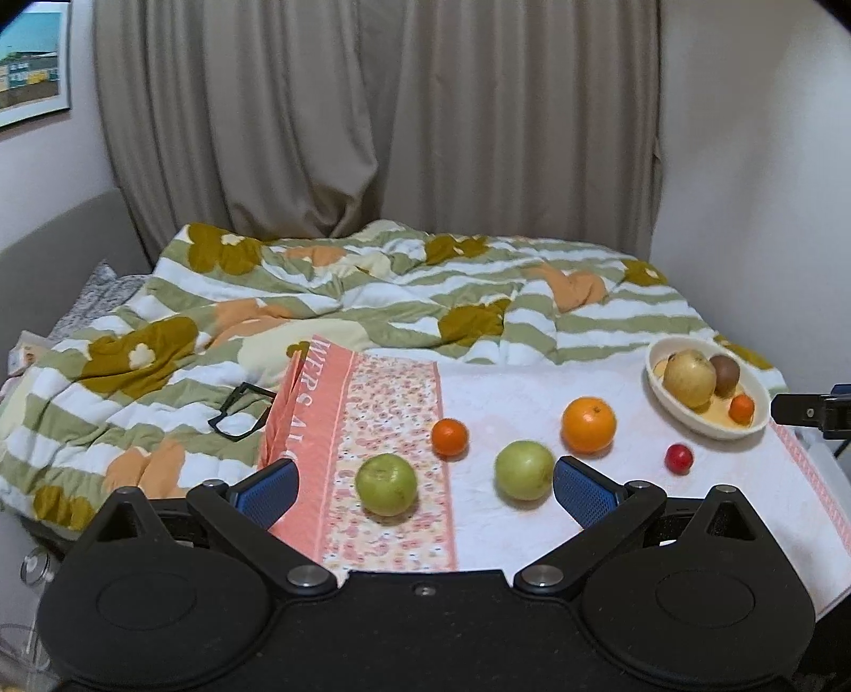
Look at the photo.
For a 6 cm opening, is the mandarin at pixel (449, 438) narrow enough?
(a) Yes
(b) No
(a) Yes
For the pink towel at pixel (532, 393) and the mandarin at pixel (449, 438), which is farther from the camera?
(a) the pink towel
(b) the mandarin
(a) the pink towel
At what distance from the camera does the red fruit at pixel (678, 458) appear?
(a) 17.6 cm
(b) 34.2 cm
(b) 34.2 cm
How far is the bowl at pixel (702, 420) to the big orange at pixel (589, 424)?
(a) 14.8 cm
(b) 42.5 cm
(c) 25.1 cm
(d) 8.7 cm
(a) 14.8 cm
